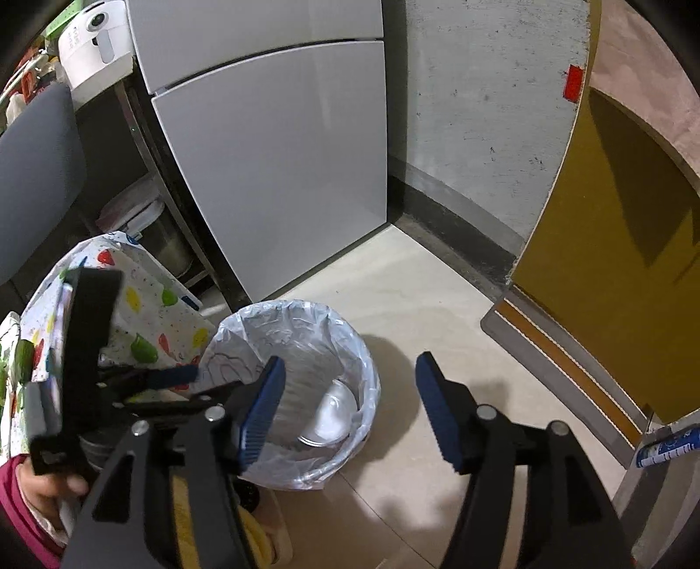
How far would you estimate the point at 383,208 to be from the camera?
32.24 inches

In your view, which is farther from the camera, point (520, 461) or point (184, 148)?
point (184, 148)

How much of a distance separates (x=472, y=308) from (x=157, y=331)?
0.74 meters

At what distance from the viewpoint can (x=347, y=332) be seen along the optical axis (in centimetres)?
37.0

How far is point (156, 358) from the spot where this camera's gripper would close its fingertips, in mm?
280

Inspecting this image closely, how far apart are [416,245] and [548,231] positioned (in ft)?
1.46

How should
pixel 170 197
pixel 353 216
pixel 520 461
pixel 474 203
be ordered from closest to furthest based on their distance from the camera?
pixel 520 461, pixel 170 197, pixel 474 203, pixel 353 216

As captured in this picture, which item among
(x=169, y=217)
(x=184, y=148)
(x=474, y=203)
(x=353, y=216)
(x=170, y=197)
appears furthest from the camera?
(x=353, y=216)

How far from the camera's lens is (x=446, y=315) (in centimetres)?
69.2

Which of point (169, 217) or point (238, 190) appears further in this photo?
point (169, 217)

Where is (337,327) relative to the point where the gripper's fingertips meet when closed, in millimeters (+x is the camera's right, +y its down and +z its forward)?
(-18, 9, 253)

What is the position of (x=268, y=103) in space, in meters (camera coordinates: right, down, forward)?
(-0.149, -0.353, 0.389)

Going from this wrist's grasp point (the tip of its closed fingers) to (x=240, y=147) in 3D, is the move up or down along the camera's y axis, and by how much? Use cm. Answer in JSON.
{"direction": "up", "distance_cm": 31.1}

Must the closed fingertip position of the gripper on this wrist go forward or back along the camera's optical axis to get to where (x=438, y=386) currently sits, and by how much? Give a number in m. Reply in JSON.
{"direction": "back", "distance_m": 0.038}

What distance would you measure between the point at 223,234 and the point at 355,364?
387 millimetres

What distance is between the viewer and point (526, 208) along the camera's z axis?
517 mm

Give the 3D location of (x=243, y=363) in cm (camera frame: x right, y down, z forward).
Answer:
(-17.8, 11.5, 42.3)

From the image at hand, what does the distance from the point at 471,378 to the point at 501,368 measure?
0.09 m

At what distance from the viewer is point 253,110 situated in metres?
0.38

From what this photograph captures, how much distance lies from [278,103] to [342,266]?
1.663 ft

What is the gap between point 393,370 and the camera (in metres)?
0.62

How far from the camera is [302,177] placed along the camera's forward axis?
0.56m

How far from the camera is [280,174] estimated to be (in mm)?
519

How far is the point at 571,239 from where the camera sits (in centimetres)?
41.1

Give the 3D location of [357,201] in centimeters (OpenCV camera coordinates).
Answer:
(2.4, -26.3, 72.8)

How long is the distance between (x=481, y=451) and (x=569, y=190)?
54.5 centimetres

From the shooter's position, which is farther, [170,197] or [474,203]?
[474,203]
